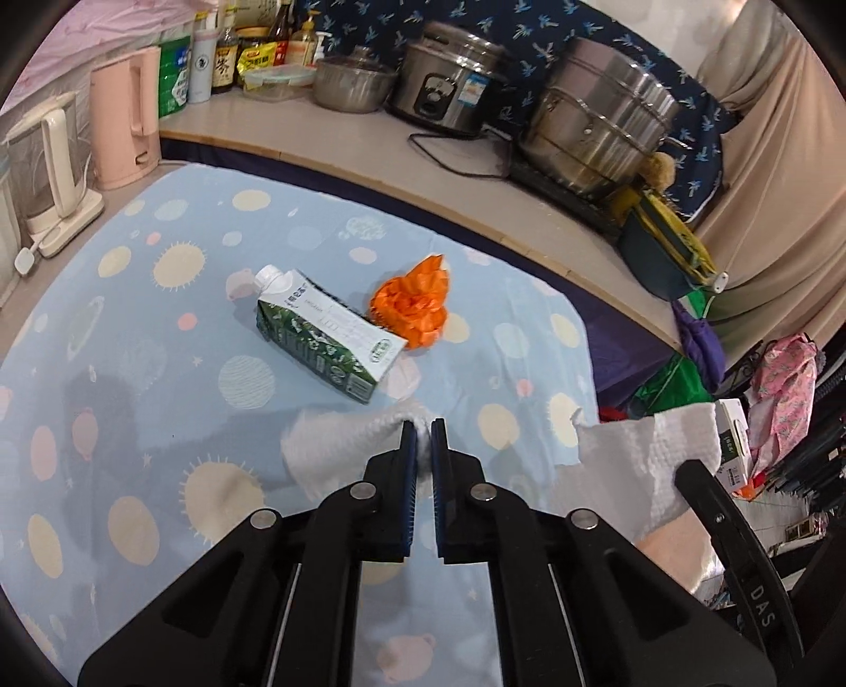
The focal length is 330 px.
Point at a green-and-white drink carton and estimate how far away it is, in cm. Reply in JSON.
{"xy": [323, 339], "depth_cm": 22.9}
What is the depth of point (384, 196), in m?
0.424
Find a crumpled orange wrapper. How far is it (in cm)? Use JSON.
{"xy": [415, 304], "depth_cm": 27.9}
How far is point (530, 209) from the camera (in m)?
0.530
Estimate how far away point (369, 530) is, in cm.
6.7
